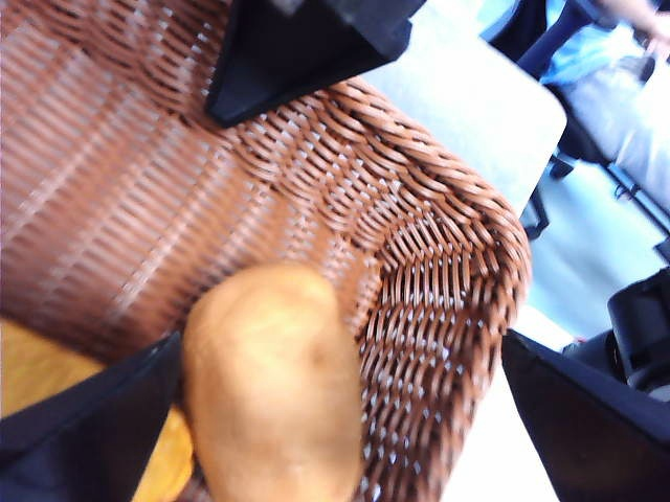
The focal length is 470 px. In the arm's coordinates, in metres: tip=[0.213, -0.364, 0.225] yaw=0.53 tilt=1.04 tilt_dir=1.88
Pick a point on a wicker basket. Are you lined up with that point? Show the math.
Wicker basket: pixel (136, 203)
Going straight down, the gripper lands at: (290, 411)
Gap right in the picture ≈ -0.074 m
Gap up in the picture ≈ 0.084 m
Picture right, in the arm's axes = (cos(yaw), sin(yaw)) = (cos(0.53), sin(0.53)) = (0.863, 0.506)
Picture up, in the arm's axes = (-sin(yaw), cos(yaw)) = (-0.506, 0.863)
Move = gap right × picture right + gap up × picture up = -0.074 × (0.863, 0.506) + 0.084 × (-0.506, 0.863) = (-0.106, 0.035) m
Target = tip + move = (0.213, -0.364) + (-0.106, 0.035) = (0.107, -0.329) m
Length of the move = √((-0.106)² + 0.035²) = 0.112 m
Lined up (within 0.02 m)? 0.112 ≥ 0.02, so no
